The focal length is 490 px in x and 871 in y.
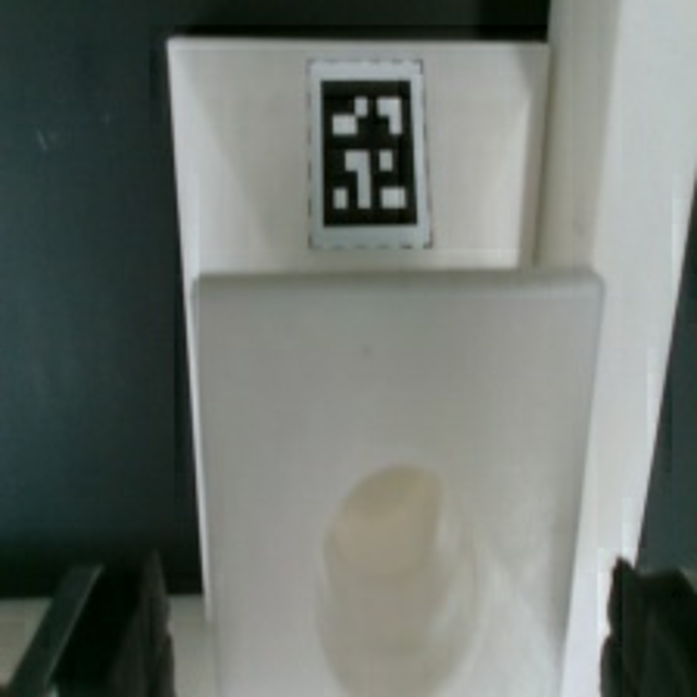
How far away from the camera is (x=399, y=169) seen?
108mm

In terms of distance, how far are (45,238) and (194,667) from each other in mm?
69

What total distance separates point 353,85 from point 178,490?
3.10 inches

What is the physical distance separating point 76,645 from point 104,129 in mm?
75

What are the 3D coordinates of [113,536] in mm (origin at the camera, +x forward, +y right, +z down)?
(138, -67, 31)

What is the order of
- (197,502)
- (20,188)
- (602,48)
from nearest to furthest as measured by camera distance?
(602,48) < (20,188) < (197,502)

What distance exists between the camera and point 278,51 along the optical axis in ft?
0.35

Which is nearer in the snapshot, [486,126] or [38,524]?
[486,126]

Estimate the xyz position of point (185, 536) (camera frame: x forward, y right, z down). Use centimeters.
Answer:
(14.0, -4.8, 3.1)

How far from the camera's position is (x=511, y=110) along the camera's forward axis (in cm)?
11.2

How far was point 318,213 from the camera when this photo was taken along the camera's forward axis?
0.349 ft

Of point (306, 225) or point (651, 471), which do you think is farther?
point (651, 471)

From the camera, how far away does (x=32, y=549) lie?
13.7 cm

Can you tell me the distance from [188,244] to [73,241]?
0.03 metres

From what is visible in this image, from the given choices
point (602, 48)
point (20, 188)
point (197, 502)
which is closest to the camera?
point (602, 48)

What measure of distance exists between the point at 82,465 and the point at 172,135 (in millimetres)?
57

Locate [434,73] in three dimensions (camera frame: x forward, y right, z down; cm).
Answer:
(11.1, 1.8, -3.4)

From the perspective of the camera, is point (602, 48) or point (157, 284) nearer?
point (602, 48)

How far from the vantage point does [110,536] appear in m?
0.14

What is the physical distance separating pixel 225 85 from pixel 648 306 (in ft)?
0.31

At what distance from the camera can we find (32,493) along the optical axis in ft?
0.44

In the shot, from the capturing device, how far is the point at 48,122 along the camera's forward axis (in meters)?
0.12

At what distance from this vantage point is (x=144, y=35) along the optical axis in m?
0.11
